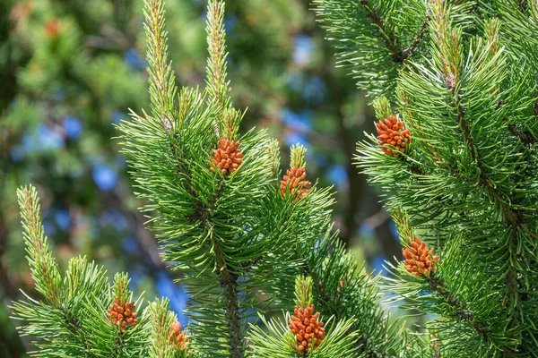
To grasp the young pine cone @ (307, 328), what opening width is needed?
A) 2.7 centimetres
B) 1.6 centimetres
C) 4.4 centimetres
A)
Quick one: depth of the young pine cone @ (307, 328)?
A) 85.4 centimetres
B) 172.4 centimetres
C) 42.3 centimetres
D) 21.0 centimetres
A)
